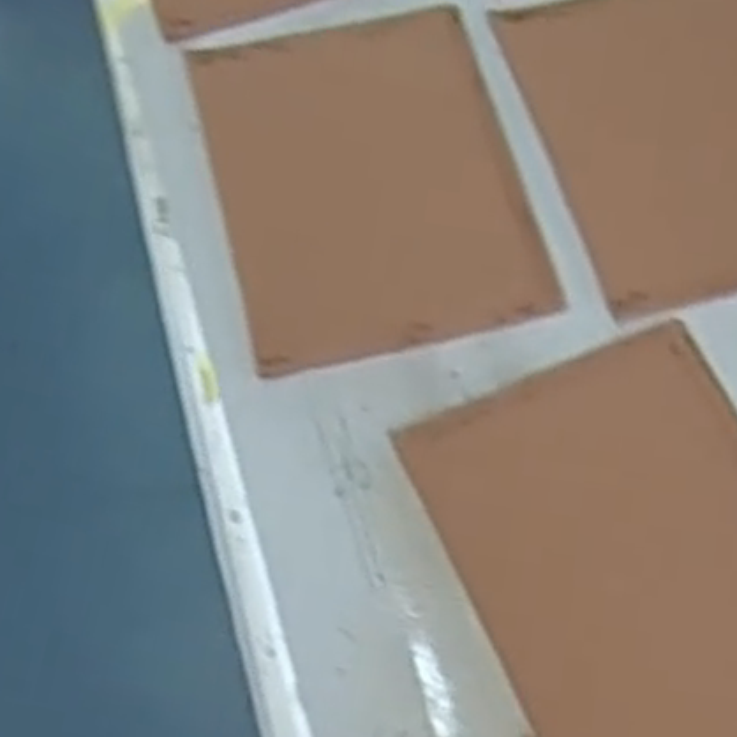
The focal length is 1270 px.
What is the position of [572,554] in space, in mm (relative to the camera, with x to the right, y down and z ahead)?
(87, 79, 547)

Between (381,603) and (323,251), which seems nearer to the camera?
(381,603)

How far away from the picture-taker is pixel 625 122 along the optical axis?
61.2 cm

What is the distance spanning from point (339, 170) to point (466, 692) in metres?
0.24

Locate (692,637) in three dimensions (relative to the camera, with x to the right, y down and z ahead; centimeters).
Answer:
(13.4, 11.1, 53.5)

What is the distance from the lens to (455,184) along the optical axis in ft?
1.94

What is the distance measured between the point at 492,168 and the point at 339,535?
19.0 cm

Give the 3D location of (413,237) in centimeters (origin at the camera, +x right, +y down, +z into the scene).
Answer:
(2.1, -6.1, 58.3)

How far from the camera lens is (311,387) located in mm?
556

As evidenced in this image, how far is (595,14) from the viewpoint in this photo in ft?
2.12

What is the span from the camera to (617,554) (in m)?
0.55

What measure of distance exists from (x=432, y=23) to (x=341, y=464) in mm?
240

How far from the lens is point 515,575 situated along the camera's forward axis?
0.55 metres

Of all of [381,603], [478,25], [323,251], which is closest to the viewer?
[381,603]

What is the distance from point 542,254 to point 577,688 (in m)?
0.19

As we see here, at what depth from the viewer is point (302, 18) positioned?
63.9cm

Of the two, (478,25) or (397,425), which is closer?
(397,425)

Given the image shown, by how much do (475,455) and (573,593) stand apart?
7.1cm

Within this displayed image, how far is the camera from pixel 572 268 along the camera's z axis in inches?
22.89

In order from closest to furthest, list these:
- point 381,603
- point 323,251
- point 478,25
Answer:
point 381,603, point 323,251, point 478,25

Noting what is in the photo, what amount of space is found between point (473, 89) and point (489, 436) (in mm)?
176

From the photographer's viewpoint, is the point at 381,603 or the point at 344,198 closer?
the point at 381,603

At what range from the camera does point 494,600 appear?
21.33 inches
